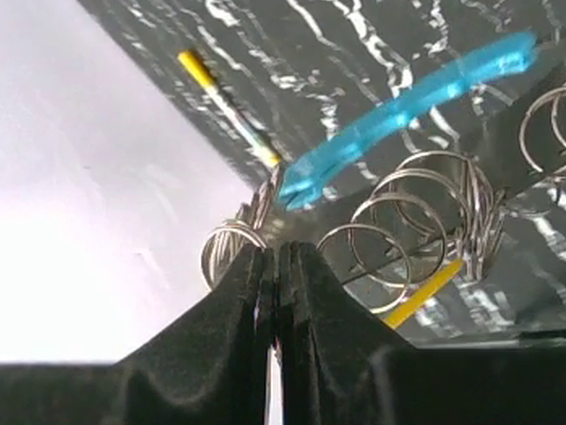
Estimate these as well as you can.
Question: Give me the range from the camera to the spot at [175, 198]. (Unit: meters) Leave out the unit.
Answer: 0.774

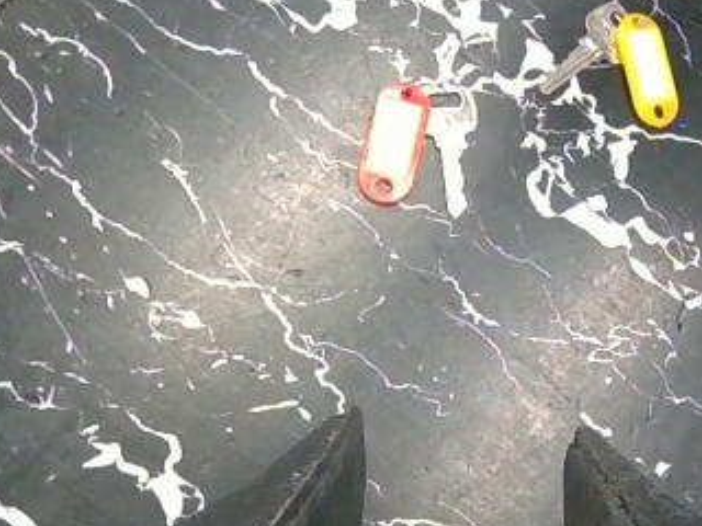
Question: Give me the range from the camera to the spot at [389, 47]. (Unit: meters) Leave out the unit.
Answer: 0.350

